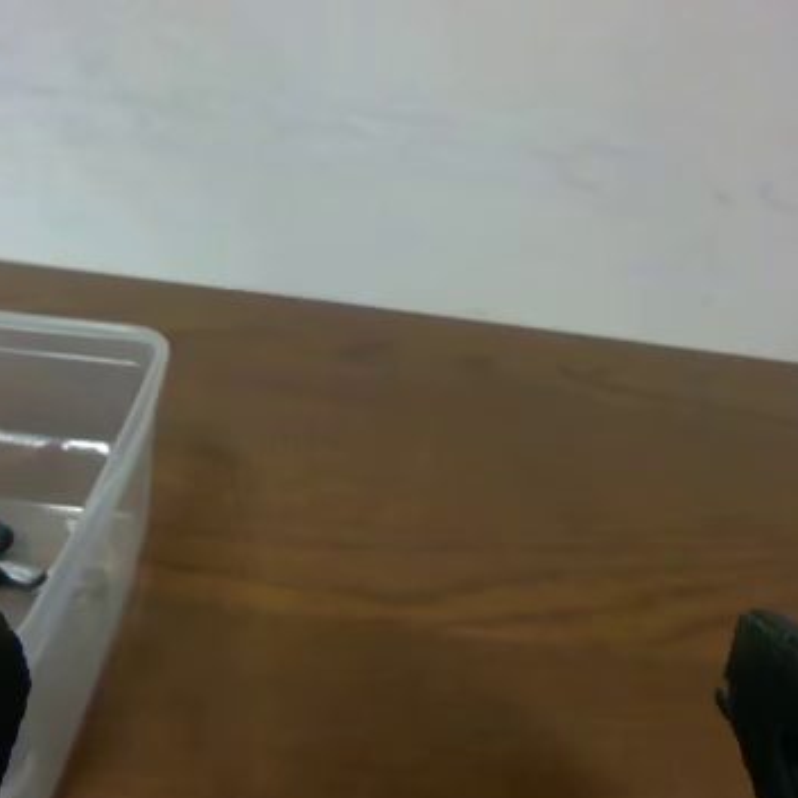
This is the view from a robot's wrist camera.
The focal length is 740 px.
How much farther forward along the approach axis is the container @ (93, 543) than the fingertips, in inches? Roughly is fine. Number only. 4
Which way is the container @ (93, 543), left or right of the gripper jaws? left
